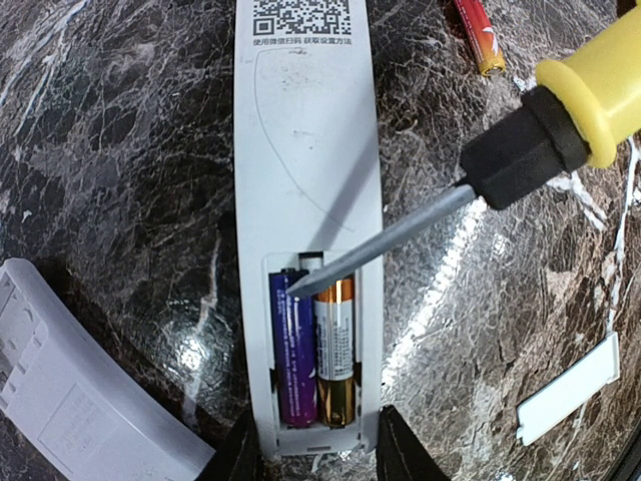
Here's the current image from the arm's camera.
- the purple battery seen at (296, 351) depth (from camera): 8.4 cm.
- the purple battery seen at (296, 351) measured width: 1.0 cm.
- estimated depth of the white remote: 7.9 cm.
- the gold-and-white battery seen at (336, 351) depth value: 8.4 cm.
